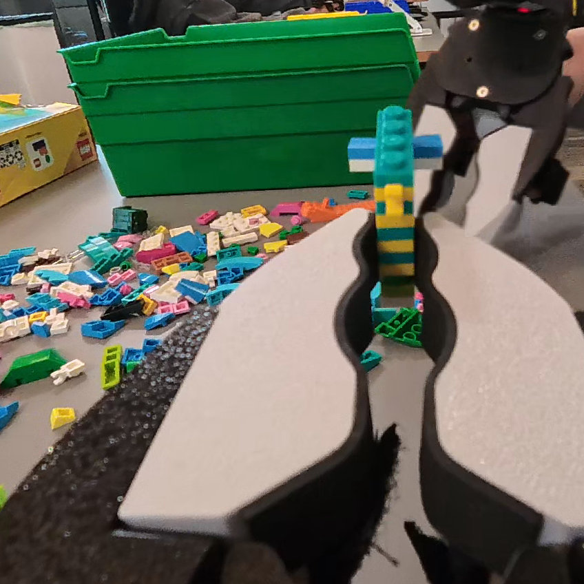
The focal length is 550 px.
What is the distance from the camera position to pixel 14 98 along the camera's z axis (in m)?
0.658

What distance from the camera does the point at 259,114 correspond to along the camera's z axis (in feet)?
1.527

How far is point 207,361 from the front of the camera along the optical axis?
3.50 inches

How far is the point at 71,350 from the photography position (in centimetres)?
32.4

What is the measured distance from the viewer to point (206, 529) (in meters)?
0.067

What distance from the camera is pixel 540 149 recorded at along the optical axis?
0.277m

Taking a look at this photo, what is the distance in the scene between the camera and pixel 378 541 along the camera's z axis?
0.186 metres

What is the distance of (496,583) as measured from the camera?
0.529 ft
